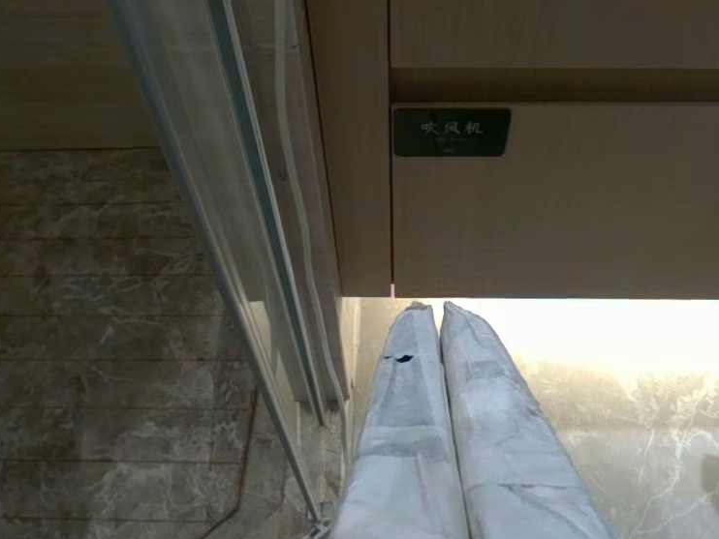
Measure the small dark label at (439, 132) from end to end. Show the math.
Physical size ≈ 9.2 cm
Opposite edges: (393, 132), (507, 132)
Apparent size = 507 - 393 = 114 px
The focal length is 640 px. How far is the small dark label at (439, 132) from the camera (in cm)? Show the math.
Distance from the camera = focal length * physical size / apparent size = 640 * 9.2 / 114 = 51.6 cm
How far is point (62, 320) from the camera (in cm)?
89.4
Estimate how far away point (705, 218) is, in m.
0.592
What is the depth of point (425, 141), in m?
0.522
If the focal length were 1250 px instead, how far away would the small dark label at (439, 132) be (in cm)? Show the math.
Distance from the camera = focal length * physical size / apparent size = 1250 * 9.2 / 114 = 100.9 cm
